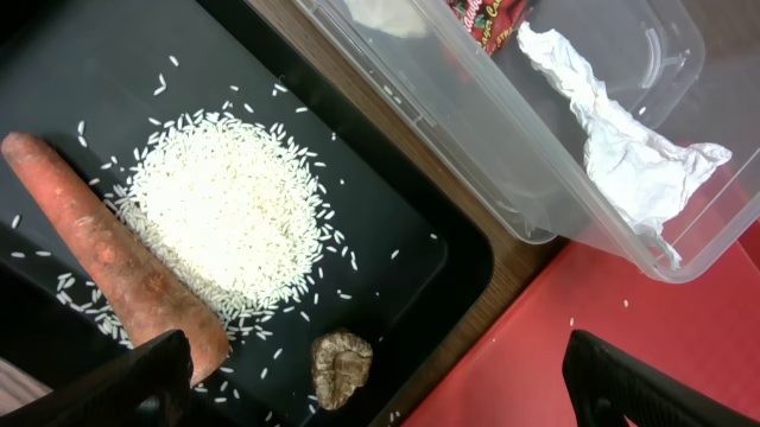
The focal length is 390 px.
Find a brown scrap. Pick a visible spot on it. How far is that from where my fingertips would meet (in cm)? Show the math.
Where the fingertips would meet: at (377, 351), depth ≈ 9.5 cm
Brown scrap: at (341, 368), depth ≈ 21.5 cm
Forward = object depth − fingertip depth = 21.5 − 9.5 = 12.0 cm
Right of the fingertips ≈ -2.1 cm
Down from the fingertips ≈ 5.2 cm
Straight-line distance = √(forward² + right² + down²) = √(12.0² + (-2.1)² + 5.2²) = 13.2 cm
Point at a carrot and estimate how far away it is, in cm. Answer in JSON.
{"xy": [113, 256], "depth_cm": 18.2}
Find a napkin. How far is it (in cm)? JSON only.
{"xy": [628, 141], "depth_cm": 19.9}
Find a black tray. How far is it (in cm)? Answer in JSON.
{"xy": [392, 248], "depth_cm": 23.7}
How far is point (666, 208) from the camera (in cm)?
18.0
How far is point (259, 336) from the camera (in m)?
0.223
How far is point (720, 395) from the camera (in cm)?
30.6
